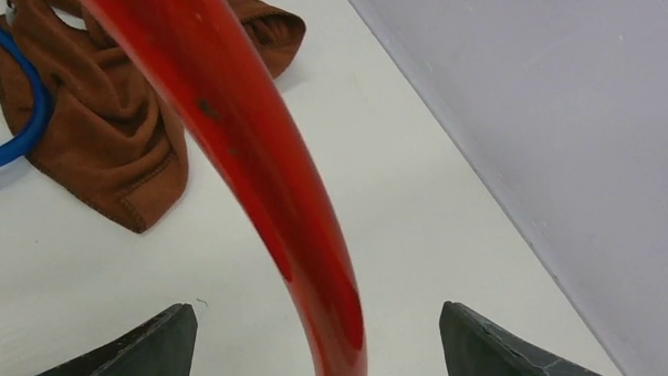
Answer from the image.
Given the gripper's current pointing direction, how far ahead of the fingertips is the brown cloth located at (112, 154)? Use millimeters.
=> 211 mm
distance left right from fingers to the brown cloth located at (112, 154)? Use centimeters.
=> Left: 16.0 cm
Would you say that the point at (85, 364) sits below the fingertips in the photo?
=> Yes
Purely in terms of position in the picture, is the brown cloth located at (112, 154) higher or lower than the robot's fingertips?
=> Higher
